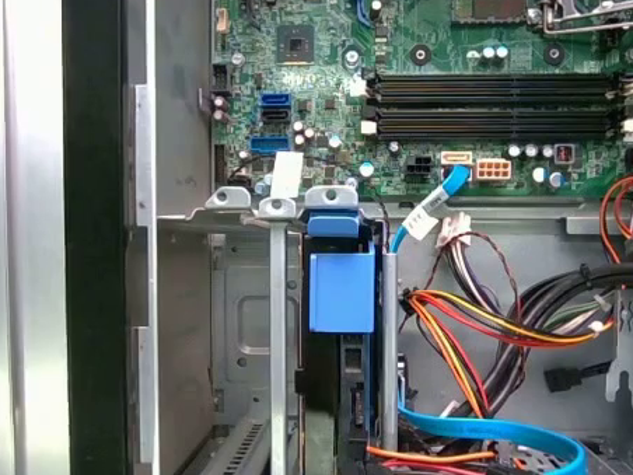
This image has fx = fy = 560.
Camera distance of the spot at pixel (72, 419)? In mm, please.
173 mm
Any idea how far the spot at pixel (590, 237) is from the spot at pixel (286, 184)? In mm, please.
189 mm
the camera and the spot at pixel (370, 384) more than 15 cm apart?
yes
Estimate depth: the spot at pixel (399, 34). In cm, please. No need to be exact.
33 cm
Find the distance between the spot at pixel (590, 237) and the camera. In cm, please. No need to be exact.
33 cm
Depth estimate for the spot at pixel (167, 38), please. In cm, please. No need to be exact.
27 cm
